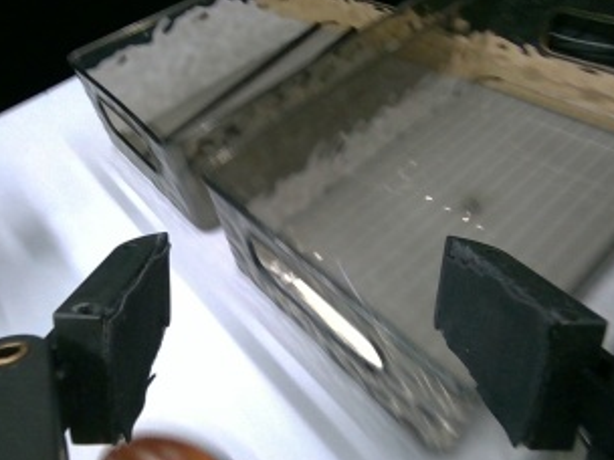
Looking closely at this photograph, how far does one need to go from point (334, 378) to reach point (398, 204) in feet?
0.394

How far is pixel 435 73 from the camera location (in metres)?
0.314

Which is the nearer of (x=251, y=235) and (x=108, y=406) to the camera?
(x=108, y=406)

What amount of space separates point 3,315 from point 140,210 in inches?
4.38

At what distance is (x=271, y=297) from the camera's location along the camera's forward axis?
0.788 ft

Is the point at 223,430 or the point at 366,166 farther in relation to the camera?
the point at 366,166

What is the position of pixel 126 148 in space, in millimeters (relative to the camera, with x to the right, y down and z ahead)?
(-136, -62, 318)

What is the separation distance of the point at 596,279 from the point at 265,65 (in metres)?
0.311

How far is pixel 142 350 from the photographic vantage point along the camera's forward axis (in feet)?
0.243

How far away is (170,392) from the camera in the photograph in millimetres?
218

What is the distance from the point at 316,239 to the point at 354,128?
0.245 feet

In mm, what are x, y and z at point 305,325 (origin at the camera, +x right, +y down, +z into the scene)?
(-1, 48, 223)

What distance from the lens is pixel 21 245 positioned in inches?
11.81

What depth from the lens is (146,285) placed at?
0.251 feet

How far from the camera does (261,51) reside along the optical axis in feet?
1.381

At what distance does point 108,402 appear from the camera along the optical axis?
2.48 inches

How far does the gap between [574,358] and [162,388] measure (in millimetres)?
199

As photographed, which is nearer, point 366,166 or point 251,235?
point 251,235

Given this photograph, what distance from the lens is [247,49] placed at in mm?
409

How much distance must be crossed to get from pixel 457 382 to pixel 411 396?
0.124ft

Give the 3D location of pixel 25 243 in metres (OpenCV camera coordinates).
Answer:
(-0.206, 0.010, 0.300)

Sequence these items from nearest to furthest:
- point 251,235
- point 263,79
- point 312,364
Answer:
1. point 251,235
2. point 312,364
3. point 263,79

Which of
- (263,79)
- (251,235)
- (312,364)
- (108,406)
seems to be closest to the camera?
(108,406)
